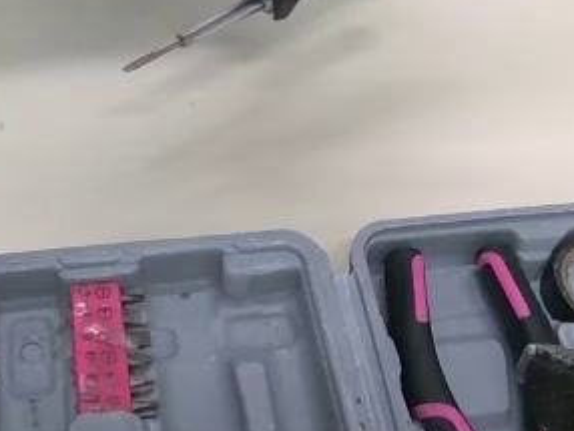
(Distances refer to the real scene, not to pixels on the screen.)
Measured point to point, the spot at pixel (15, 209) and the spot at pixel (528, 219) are 181 millimeters apart.
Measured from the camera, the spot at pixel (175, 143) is 304 millimeters away.
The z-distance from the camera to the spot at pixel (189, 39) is 334 millimeters.
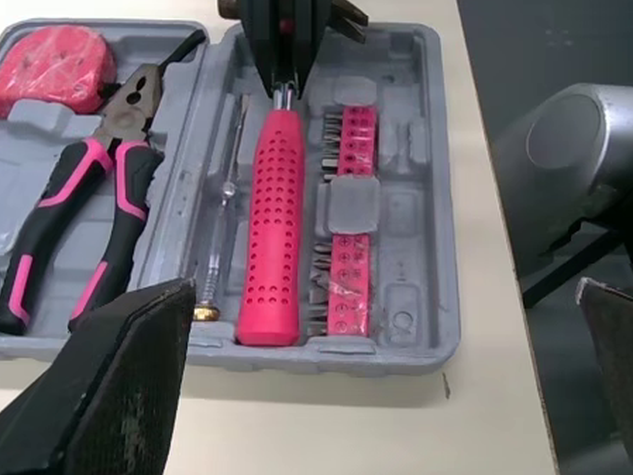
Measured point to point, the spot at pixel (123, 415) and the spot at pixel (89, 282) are 172 millimeters apart.
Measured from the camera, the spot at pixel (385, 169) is 259 millimeters away.
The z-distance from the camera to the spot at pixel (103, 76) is 300 millimeters.
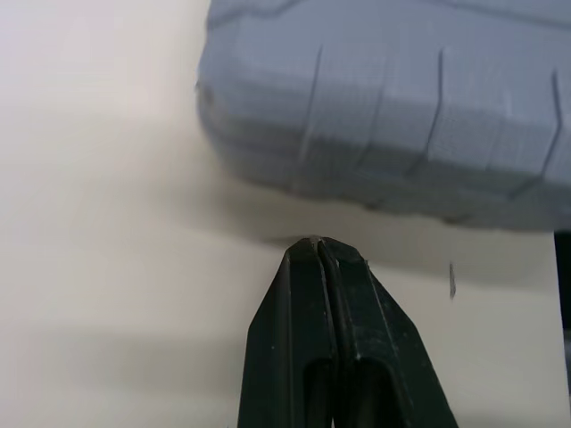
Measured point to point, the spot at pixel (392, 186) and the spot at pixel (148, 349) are 71 millimeters apart.
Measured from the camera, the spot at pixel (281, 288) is 72 millimeters away.
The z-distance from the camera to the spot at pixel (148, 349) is 88 millimeters.
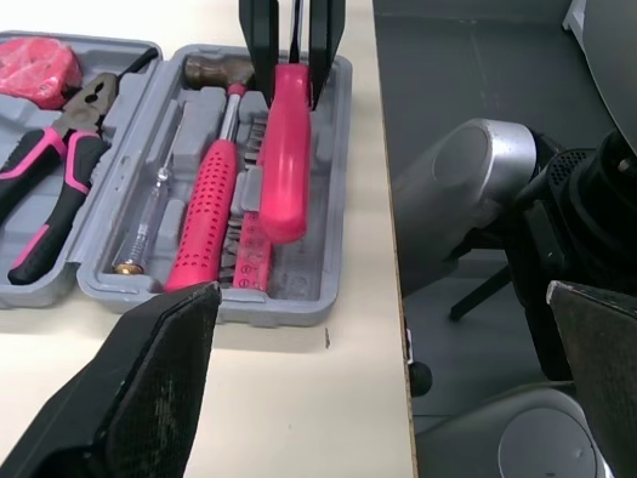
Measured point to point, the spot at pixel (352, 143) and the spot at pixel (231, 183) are 83 millimeters apart.
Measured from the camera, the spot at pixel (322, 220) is 256 millimeters away.
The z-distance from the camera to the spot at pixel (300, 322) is 216 millimeters.
